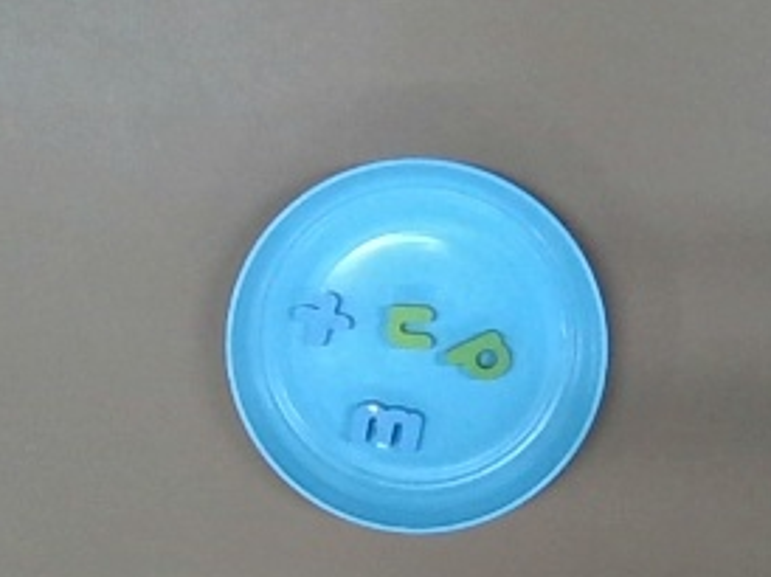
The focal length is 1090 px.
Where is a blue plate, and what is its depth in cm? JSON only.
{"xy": [415, 327], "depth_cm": 59.0}
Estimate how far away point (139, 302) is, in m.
0.597
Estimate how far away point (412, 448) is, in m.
0.597
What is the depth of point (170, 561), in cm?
61.9
